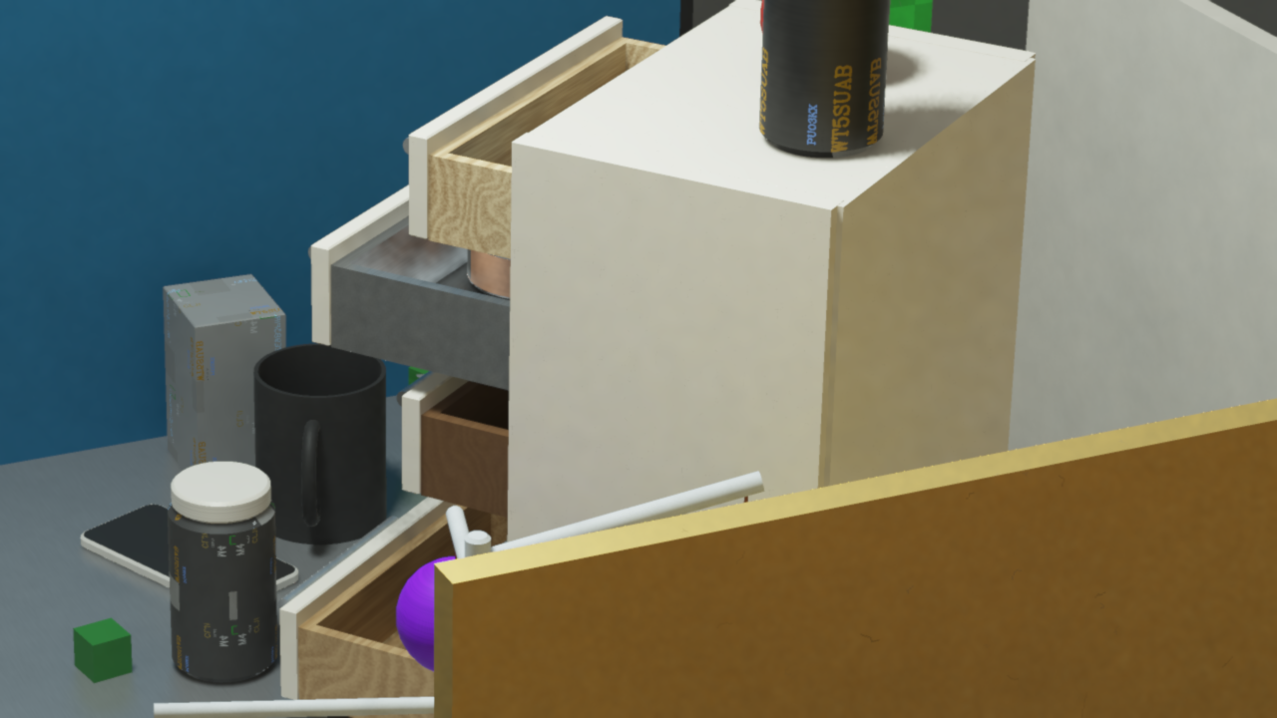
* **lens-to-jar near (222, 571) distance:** 2.42 m
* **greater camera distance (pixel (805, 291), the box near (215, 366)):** the box near (215, 366)
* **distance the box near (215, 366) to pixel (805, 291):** 0.70 m
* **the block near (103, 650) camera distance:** 2.45 m
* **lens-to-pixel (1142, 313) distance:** 2.93 m
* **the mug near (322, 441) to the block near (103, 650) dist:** 0.24 m
